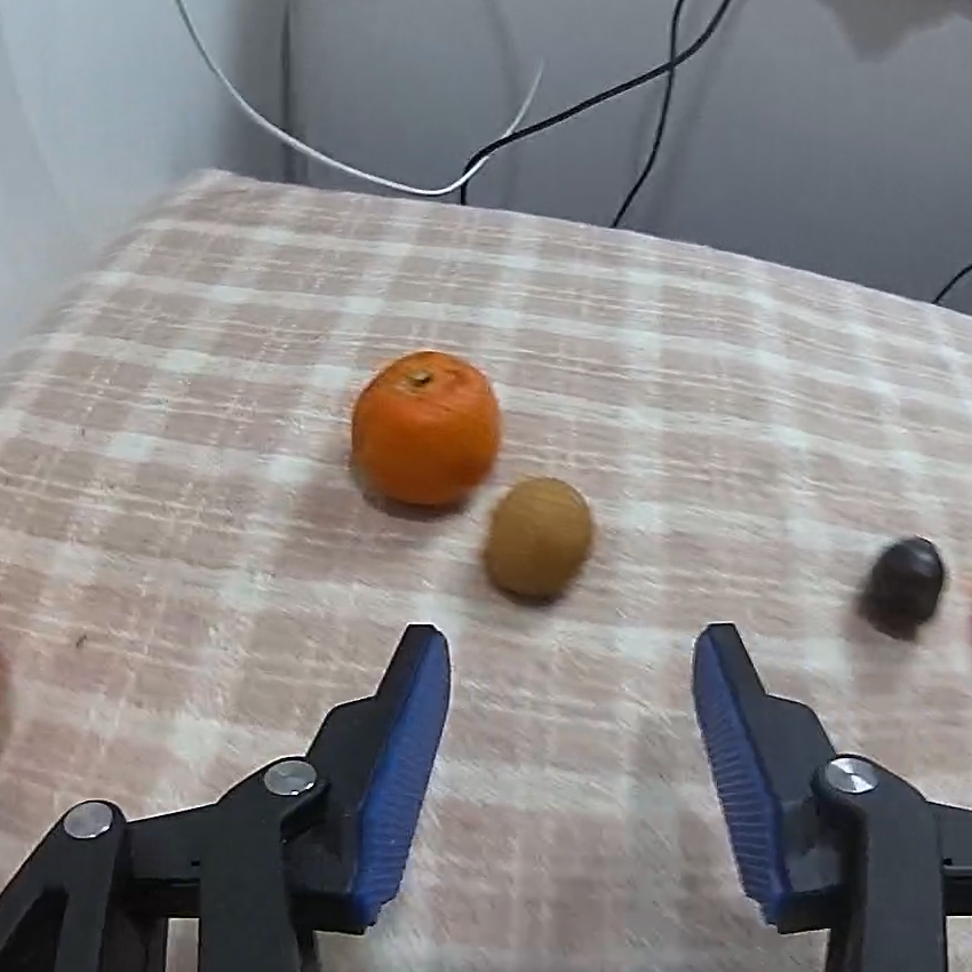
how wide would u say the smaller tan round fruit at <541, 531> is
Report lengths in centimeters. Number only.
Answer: 2.3
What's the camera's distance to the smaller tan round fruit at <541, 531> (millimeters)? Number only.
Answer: 159
